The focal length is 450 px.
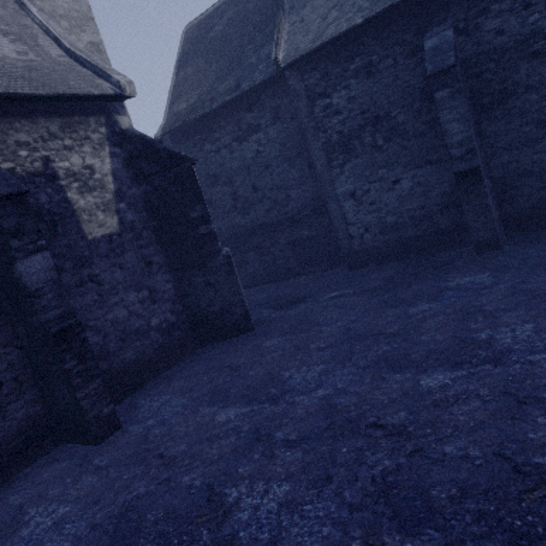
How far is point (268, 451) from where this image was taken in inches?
240

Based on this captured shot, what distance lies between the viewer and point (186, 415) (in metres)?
8.13

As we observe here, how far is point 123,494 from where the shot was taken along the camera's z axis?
6109mm

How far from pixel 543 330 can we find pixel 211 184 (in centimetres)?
1353

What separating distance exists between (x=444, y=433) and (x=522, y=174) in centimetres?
955

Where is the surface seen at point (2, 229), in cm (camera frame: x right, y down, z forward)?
(-474, -75, 745)

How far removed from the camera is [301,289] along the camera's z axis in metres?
15.4

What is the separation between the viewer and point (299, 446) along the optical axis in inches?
237

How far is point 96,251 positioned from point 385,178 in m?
8.85

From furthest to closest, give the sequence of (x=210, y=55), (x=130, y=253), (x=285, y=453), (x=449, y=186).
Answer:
(x=210, y=55) → (x=449, y=186) → (x=130, y=253) → (x=285, y=453)

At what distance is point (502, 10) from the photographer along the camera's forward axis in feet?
38.5

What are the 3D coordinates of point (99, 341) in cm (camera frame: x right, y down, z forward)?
(-389, 154, 972)

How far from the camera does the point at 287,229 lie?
1722 centimetres

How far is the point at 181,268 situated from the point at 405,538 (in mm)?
8919

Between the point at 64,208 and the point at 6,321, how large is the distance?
9.25ft

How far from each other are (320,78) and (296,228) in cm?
521

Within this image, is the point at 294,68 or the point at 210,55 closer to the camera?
the point at 294,68

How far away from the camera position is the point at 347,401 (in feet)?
22.5

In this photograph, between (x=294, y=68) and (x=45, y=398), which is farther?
(x=294, y=68)

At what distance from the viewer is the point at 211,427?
7.32 metres

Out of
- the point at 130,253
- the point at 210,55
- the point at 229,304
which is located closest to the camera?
the point at 130,253

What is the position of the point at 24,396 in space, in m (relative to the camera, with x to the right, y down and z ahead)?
(-4.74, 2.36, 8.15)

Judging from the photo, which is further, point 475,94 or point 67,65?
point 475,94
